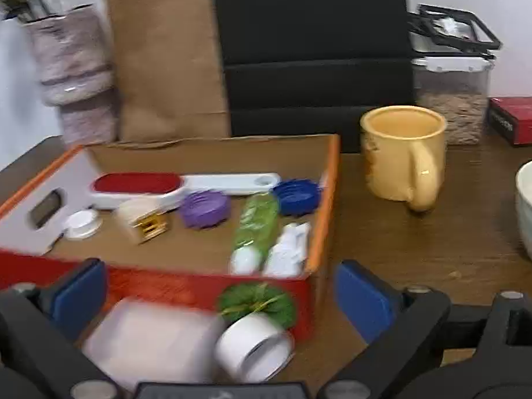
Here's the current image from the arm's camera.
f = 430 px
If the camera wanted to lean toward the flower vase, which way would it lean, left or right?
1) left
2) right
1
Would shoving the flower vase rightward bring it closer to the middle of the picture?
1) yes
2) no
1
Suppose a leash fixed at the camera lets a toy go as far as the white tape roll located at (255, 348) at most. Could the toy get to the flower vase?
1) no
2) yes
1
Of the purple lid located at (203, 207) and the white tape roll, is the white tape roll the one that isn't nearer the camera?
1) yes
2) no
2
